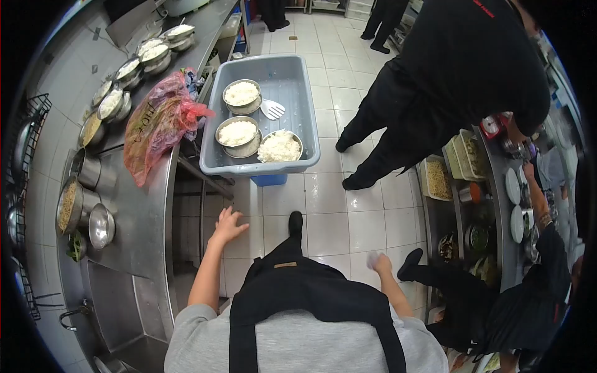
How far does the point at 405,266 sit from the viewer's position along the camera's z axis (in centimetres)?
121.7

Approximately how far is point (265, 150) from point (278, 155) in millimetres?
52

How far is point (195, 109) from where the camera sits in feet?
1.669

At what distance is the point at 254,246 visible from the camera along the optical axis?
123.3cm

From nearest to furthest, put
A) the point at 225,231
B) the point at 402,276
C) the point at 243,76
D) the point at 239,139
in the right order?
1. the point at 225,231
2. the point at 239,139
3. the point at 243,76
4. the point at 402,276

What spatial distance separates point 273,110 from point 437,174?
1.213 m

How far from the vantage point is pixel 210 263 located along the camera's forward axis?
0.385m

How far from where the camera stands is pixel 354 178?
3.913 ft

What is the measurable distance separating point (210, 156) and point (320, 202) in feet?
2.794

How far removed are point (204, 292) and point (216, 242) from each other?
0.129 m

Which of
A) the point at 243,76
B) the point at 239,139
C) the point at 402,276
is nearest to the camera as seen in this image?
the point at 239,139

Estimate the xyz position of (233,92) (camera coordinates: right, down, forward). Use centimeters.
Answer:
(-29.2, -45.1, 73.0)

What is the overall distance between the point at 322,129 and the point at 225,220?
3.996ft

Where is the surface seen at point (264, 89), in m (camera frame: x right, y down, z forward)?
(-0.178, -0.542, 0.875)

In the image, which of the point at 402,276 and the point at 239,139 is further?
the point at 402,276

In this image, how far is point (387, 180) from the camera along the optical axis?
4.531 feet

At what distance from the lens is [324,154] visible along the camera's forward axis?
1.445 metres

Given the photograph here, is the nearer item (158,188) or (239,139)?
(158,188)

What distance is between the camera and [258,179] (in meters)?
1.178

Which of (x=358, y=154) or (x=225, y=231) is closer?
(x=225, y=231)

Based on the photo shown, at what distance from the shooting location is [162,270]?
0.437m

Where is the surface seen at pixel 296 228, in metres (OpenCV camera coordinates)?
(-0.016, 0.222, 1.212)

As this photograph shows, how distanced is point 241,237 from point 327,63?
189.1 cm
